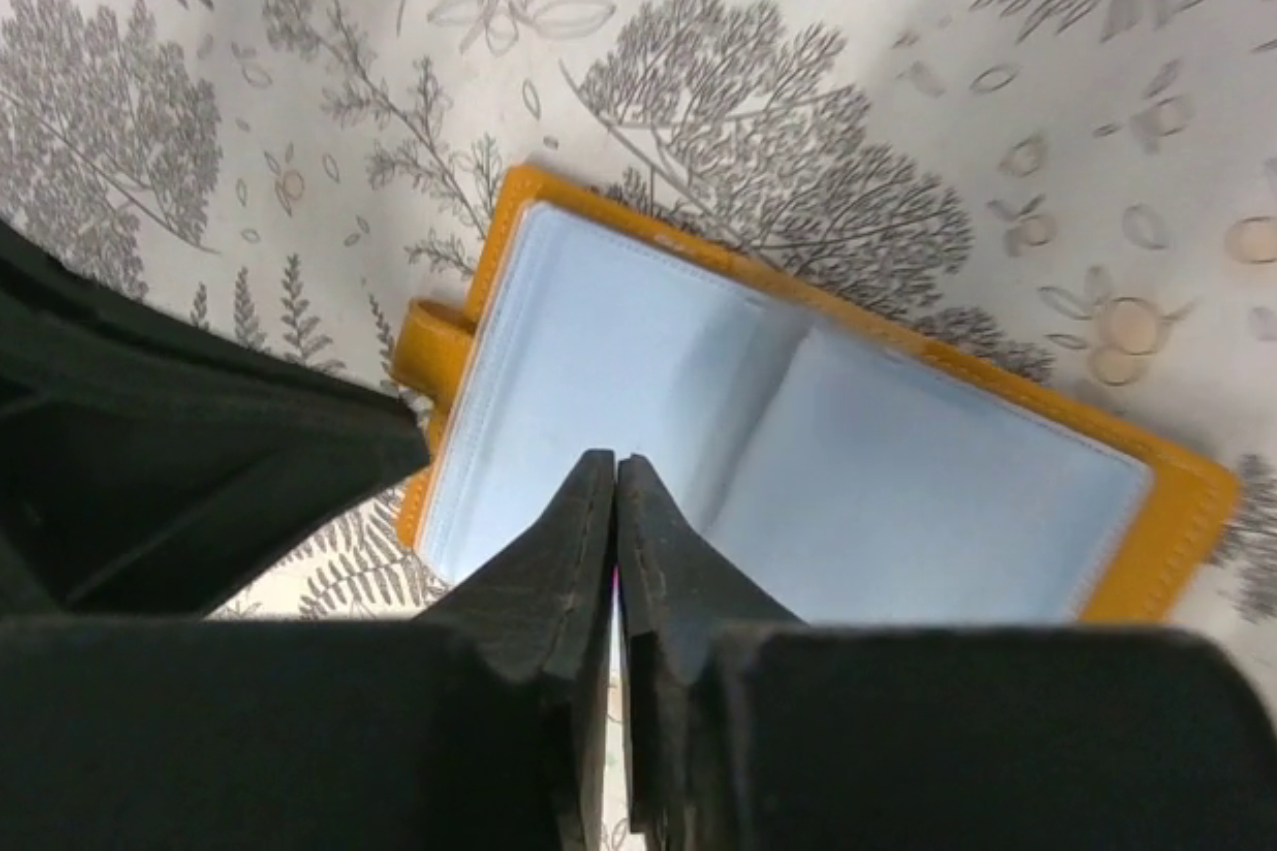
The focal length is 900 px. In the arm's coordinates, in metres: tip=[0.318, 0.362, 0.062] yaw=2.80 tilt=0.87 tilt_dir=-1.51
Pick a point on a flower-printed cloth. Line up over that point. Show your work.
Flower-printed cloth: pixel (1065, 96)
Where the gripper would land: (705, 434)
Offset right in the image ≈ 0.066 m
Offset up in the image ≈ 0.065 m
Image right, in the arm's axes = (cos(yaw), sin(yaw)) = (cos(2.80), sin(2.80)) = (-0.942, 0.335)
Image up, in the arm's axes = (-sin(yaw), cos(yaw)) = (-0.335, -0.942)
Move = offset right * image right + offset up * image up = 0.066 * (-0.942, 0.335) + 0.065 * (-0.335, -0.942) = (-0.084, -0.039) m
New position = tip + move = (0.318, 0.362) + (-0.084, -0.039) = (0.234, 0.323) m
Distance to move = sqrt((-0.084)^2 + (-0.039)^2) = 0.093 m
Lined up to begin with (within 0.02 m)? 0.093 >= 0.02, so no
